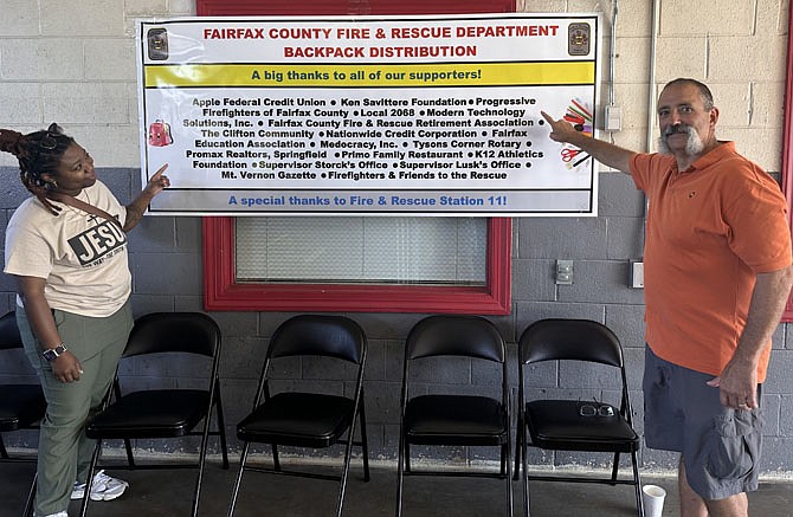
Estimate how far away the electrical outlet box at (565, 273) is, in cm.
305.3
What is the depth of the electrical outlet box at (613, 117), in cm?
289.1
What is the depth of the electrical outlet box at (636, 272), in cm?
300.4
